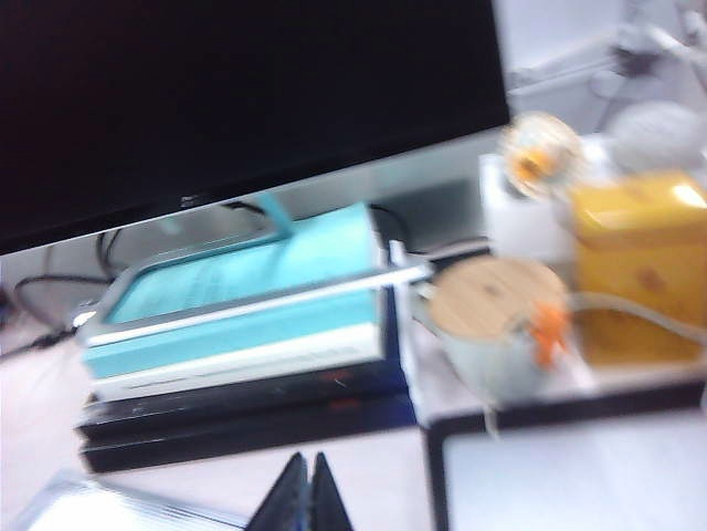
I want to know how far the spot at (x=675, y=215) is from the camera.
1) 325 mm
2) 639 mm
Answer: 1
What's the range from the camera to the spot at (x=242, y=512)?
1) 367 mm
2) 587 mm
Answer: 1
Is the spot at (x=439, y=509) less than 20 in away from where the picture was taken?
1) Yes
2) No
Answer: 1
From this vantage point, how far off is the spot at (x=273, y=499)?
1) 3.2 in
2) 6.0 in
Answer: 1
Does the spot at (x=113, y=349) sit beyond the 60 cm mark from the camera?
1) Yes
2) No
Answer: 2
